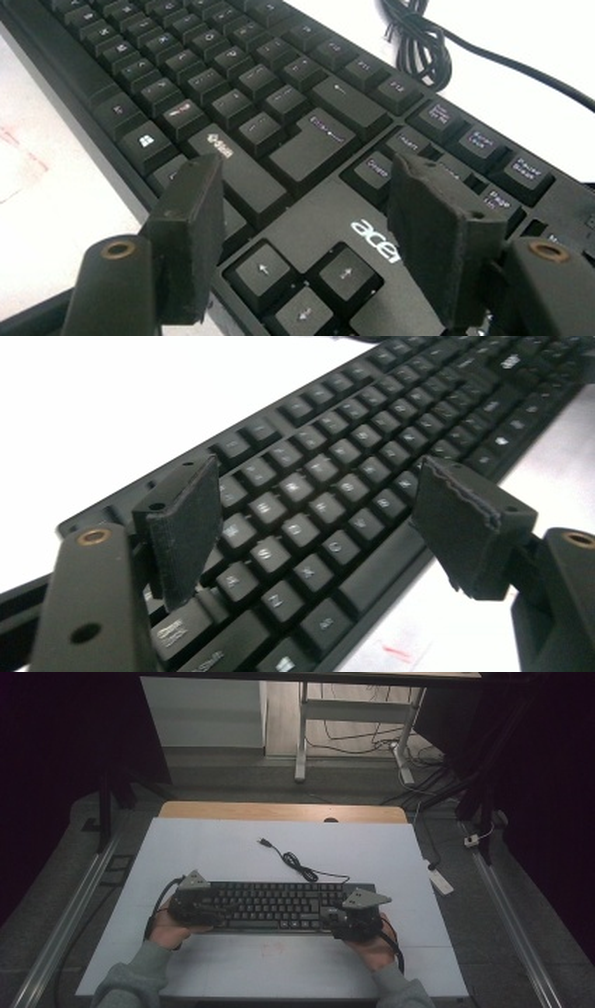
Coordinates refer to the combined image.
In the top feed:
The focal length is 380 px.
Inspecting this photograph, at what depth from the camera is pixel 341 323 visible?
0.388 feet

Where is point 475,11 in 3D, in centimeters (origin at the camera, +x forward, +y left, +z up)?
(25.1, -11.5, 10.2)

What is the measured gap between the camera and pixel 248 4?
20.6cm

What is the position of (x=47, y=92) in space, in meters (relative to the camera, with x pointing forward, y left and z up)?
(0.190, 0.131, 0.039)

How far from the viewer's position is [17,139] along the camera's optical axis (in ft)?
0.56

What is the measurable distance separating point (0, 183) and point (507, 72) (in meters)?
0.26

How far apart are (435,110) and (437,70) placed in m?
0.04

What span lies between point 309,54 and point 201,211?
132 mm

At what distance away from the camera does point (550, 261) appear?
6.4 centimetres

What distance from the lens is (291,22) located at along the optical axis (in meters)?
0.20

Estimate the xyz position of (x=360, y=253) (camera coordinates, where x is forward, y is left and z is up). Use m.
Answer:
(0.131, -0.021, -0.029)

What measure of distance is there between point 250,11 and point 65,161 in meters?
0.12

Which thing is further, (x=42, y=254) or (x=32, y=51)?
(x=32, y=51)

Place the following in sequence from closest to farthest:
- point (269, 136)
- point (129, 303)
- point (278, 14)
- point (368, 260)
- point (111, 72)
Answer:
point (129, 303), point (368, 260), point (269, 136), point (111, 72), point (278, 14)

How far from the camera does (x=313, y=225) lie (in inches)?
5.33

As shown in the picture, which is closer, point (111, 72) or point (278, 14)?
point (111, 72)

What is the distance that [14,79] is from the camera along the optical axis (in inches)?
7.71

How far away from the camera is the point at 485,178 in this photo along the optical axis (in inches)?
5.78

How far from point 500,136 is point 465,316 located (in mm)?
103

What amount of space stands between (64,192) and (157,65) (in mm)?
73

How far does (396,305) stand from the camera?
122mm

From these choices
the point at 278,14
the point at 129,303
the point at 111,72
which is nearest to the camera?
the point at 129,303

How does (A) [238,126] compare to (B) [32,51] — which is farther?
(B) [32,51]
